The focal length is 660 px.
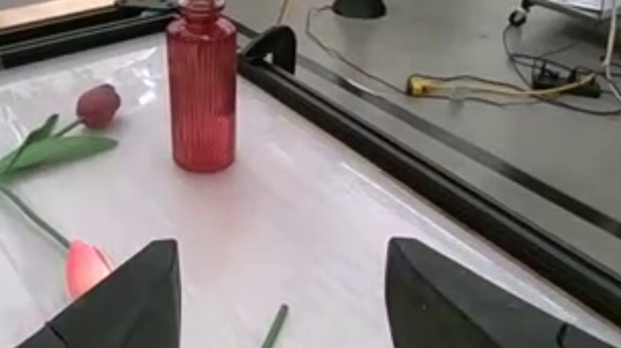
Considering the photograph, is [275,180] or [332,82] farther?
[332,82]

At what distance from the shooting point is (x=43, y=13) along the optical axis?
771 mm

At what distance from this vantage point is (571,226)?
1.959m

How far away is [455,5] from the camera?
340.6 centimetres

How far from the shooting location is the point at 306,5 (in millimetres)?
3346

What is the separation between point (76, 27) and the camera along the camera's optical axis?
2.427ft

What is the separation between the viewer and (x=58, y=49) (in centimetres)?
68.6

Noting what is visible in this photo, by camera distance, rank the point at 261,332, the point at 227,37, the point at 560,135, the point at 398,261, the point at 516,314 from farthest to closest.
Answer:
the point at 560,135 > the point at 227,37 > the point at 261,332 > the point at 398,261 > the point at 516,314

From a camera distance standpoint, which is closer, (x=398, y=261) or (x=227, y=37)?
(x=398, y=261)

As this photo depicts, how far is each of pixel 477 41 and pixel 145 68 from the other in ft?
8.503

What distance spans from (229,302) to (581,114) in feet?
7.805

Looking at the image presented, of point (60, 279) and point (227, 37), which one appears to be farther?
point (227, 37)

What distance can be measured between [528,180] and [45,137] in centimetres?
184.5

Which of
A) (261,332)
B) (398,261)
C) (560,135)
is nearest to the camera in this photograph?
(398,261)

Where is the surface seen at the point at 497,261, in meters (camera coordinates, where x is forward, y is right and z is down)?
(0.457, 0.121, 0.058)

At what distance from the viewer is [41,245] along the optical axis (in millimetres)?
432

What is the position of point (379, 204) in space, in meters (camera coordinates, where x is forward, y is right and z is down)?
(0.502, 0.049, 0.022)

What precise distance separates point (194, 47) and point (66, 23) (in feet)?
1.128

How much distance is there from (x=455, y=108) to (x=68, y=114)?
6.842 ft

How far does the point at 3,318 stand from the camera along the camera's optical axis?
14.73 inches

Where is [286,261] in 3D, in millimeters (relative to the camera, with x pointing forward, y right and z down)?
(441, -18, 58)

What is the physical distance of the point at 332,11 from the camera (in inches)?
129.01

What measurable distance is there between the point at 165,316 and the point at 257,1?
3403 mm
